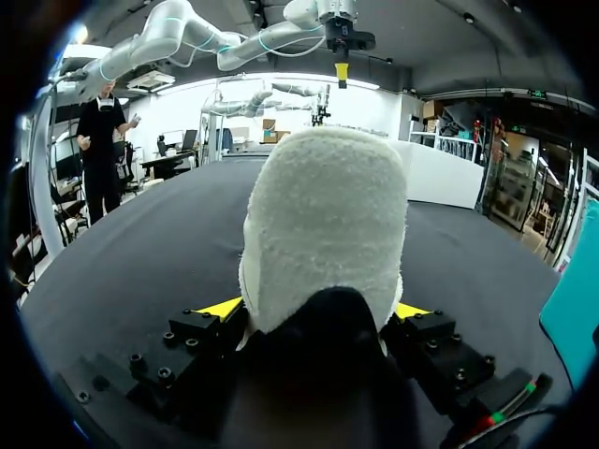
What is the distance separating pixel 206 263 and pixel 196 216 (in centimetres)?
12.8

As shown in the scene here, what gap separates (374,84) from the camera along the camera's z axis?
368.4 centimetres

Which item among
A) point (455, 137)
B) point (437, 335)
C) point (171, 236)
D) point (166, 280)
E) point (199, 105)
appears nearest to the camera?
point (437, 335)

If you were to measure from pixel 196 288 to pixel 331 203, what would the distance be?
0.14 meters

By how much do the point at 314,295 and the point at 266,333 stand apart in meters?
0.03

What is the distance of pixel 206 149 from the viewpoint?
181.9 centimetres

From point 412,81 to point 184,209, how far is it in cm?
575.1

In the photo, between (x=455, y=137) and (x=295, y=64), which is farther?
(x=295, y=64)

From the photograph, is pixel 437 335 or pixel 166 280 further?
pixel 166 280

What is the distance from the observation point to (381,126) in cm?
422.8

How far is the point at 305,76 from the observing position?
3573 millimetres

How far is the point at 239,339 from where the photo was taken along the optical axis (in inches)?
3.36

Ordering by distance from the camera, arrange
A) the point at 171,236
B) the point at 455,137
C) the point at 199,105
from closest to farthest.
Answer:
the point at 171,236, the point at 455,137, the point at 199,105

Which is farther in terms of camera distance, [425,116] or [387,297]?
[425,116]

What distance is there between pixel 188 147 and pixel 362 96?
410.2cm

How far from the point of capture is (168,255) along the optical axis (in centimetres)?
16.8

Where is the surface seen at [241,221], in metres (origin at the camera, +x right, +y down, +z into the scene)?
(-0.100, -0.012, 0.259)

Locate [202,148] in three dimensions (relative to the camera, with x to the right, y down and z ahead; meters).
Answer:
(-1.235, -0.914, 1.804)

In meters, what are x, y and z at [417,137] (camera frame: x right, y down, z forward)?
(2.576, -2.299, 3.963)

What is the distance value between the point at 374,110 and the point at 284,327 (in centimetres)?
522.0

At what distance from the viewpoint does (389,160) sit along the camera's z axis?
2.39 inches

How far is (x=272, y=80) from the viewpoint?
3.887 ft

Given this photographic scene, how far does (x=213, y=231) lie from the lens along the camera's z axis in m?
0.23
